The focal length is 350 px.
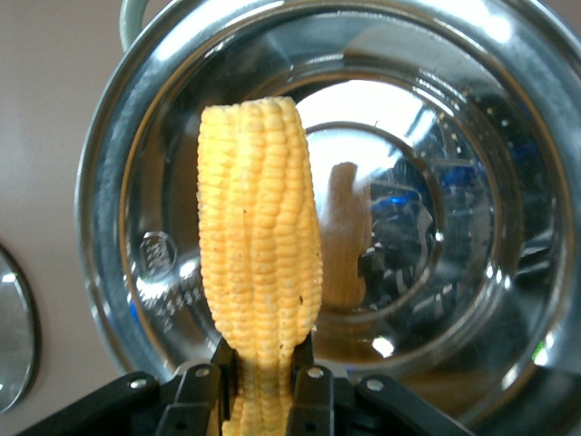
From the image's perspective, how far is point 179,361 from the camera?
20.5 centimetres

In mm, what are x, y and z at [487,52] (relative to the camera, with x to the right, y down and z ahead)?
(88, -76, 158)

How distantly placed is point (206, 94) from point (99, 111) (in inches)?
2.24

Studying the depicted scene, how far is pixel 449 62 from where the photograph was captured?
0.590ft

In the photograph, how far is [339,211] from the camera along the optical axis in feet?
0.756

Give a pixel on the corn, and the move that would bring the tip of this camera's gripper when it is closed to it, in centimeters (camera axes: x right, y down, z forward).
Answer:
(259, 236), offset (0.0, -5.4, -4.9)

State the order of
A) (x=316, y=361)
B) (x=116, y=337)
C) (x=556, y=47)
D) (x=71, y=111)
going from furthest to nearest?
(x=71, y=111), (x=316, y=361), (x=116, y=337), (x=556, y=47)

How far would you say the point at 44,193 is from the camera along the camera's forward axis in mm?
362

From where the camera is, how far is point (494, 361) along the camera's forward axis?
7.55 inches

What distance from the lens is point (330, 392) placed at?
0.107 m

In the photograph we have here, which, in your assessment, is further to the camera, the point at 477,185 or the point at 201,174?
the point at 477,185

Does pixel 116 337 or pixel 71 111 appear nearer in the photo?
pixel 116 337

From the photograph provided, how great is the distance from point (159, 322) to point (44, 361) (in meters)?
0.285

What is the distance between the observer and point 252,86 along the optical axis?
0.211 metres

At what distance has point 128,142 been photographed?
0.625 ft

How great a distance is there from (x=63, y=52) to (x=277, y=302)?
1.174 ft

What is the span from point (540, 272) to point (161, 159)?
8.65 inches

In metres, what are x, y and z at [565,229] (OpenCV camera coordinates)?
(0.133, 0.005, 0.170)
